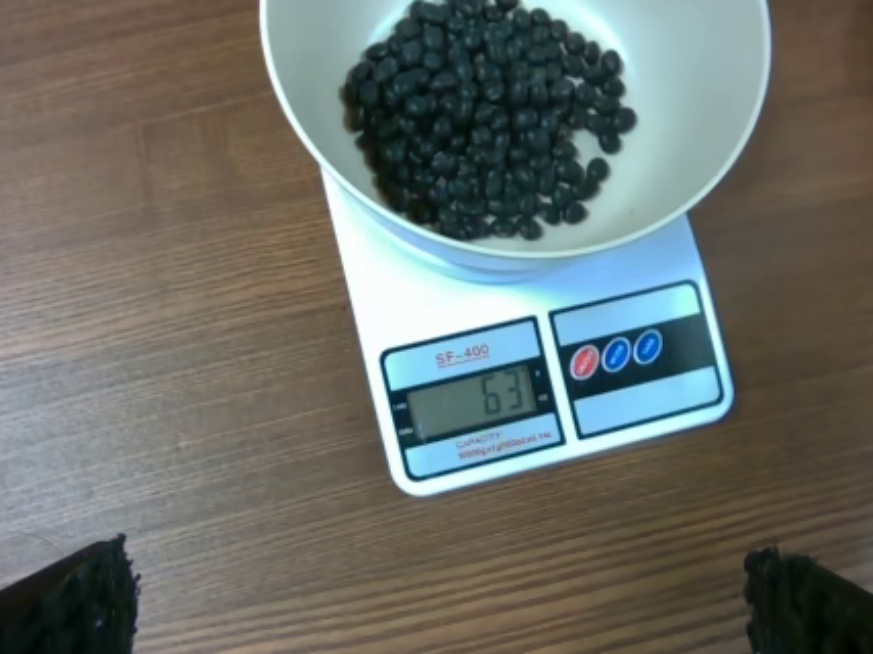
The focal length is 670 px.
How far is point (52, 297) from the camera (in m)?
0.290
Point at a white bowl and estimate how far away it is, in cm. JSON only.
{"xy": [685, 27], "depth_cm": 25.6}
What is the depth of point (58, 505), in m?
0.275
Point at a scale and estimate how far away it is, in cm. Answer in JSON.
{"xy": [559, 366], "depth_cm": 28.0}
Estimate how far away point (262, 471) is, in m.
0.283
